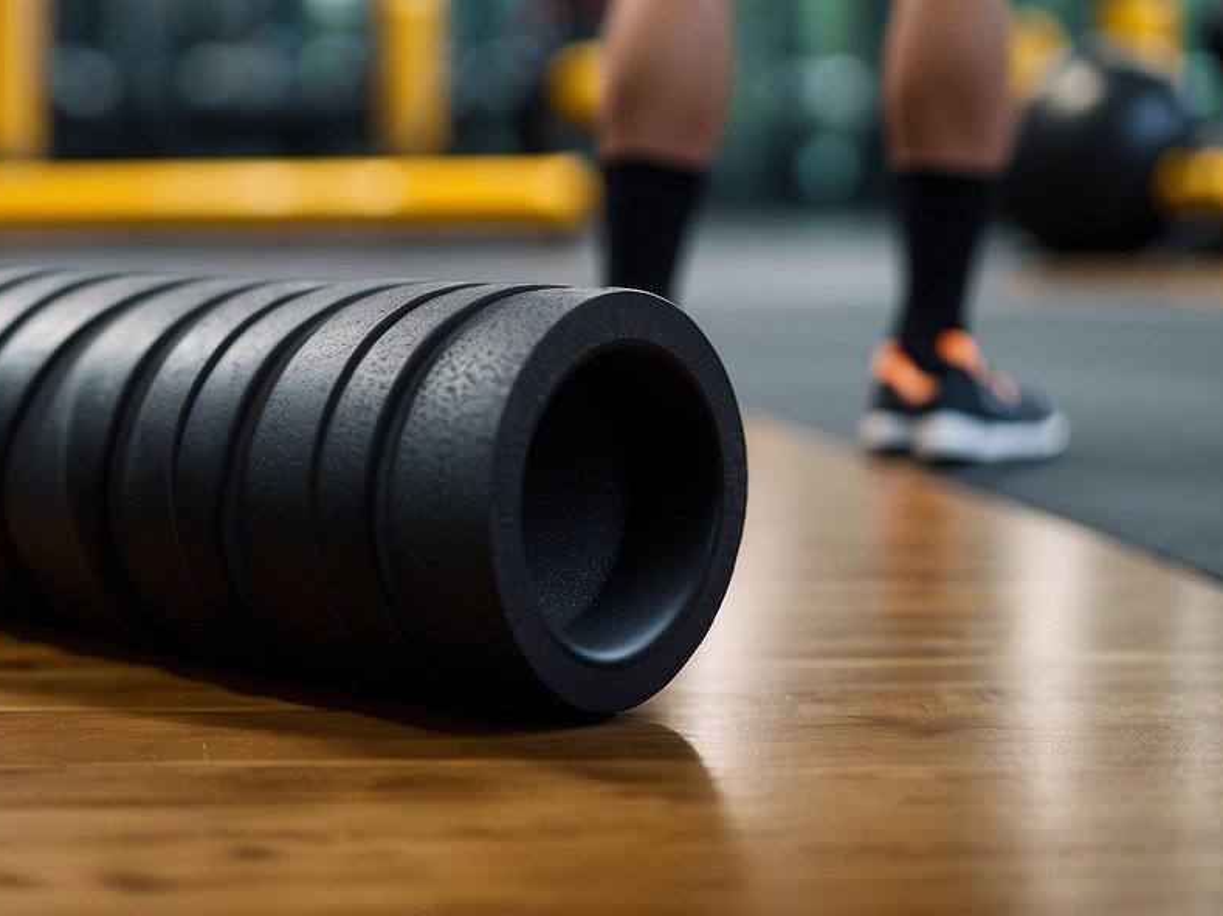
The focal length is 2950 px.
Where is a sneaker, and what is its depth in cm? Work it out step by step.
Position in the image: (955, 409)
Edge pixels: (873, 391), (1068, 433)
Apparent size = sqrt((1068 - 873)^2 + (433 - 391)^2) = 199 px
Actual size ≈ 19.3 cm
Distance = focal length * actual size / apparent size = 2950 * 19.3 / 199 = 286.1 cm
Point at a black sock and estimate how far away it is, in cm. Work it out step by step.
Position in the image: (938, 253)
Edge pixels: (921, 365), (950, 174)
Apparent size = sqrt((950 - 921)^2 + (365 - 174)^2) = 193 px
Actual size ≈ 18.7 cm
Distance = focal length * actual size / apparent size = 2950 * 18.7 / 193 = 285.8 cm
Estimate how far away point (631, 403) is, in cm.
200.6
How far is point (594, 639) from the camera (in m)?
1.94
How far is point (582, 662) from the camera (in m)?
1.91
